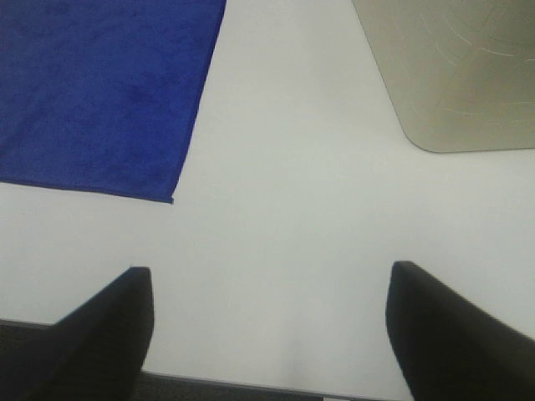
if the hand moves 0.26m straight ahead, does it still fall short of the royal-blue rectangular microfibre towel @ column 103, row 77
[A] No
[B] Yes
B
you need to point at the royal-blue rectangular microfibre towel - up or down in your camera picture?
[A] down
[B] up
B
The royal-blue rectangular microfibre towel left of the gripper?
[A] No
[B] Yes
B
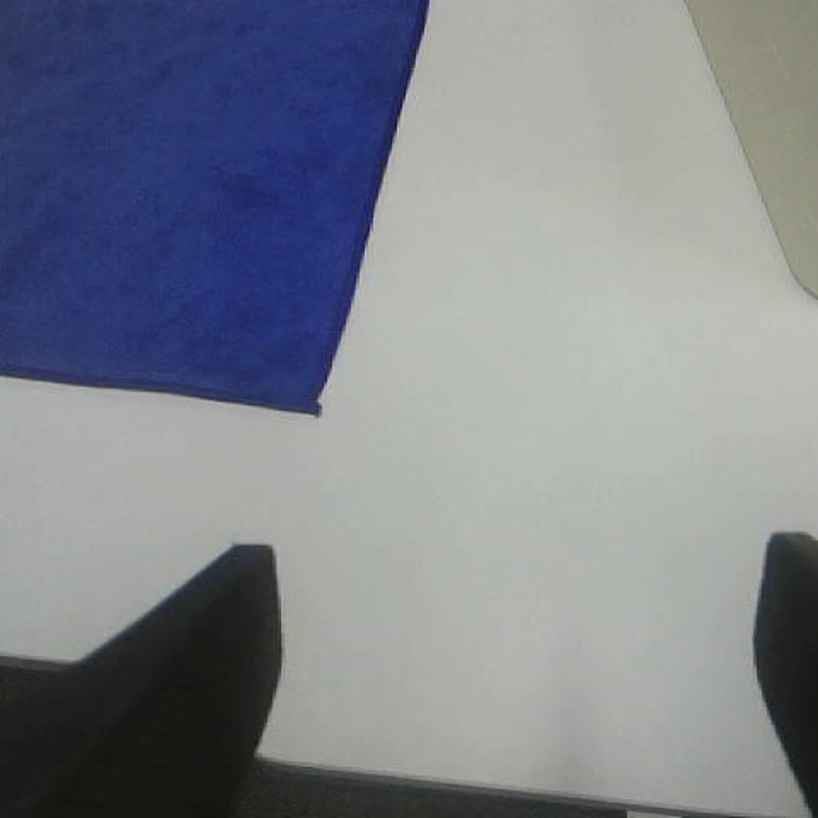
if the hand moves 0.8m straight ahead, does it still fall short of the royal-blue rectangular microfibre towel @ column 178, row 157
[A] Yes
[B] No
B
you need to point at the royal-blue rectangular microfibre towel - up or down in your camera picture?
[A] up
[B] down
A
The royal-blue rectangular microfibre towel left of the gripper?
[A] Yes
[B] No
A
